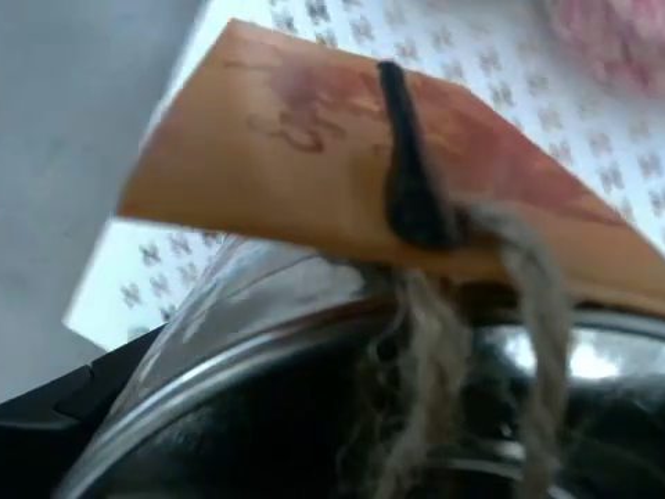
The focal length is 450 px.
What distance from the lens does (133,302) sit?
0.154 metres

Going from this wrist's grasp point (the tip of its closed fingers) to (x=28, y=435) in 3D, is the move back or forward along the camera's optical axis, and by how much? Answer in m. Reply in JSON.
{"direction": "back", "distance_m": 0.062}

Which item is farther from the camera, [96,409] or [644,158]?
[644,158]

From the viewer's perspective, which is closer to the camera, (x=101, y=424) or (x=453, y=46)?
(x=101, y=424)

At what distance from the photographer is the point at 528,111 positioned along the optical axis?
139mm

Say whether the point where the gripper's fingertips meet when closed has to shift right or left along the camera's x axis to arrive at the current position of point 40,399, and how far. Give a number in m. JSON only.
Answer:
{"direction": "left", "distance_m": 0.049}

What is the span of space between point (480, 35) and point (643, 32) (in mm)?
47

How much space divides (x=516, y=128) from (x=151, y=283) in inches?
5.08

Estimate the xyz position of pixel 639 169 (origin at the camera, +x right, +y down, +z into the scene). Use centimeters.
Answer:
(9.2, -2.4, 13.6)

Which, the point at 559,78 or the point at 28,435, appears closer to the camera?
the point at 28,435

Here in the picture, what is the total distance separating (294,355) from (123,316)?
0.122m

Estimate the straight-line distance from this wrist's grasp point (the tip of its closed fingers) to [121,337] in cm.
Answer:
9.4

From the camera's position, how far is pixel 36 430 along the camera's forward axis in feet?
0.163

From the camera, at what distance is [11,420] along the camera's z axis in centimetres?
5.6

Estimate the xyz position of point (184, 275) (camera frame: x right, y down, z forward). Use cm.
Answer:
(-5.0, 0.9, 15.1)

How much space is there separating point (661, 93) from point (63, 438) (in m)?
0.169

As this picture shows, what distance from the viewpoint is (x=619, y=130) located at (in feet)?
0.447

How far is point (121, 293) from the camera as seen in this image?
154mm

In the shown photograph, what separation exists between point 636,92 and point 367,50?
8.1 cm

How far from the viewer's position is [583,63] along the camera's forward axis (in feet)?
0.448

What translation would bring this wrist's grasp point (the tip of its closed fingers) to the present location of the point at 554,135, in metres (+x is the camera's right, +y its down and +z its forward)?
(0.061, -0.055, 0.029)

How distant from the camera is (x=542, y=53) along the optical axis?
138 mm

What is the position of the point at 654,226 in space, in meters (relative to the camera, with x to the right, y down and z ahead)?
(0.097, -0.007, 0.136)

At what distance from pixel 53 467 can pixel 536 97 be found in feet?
0.485

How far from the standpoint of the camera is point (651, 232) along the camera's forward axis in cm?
13.6
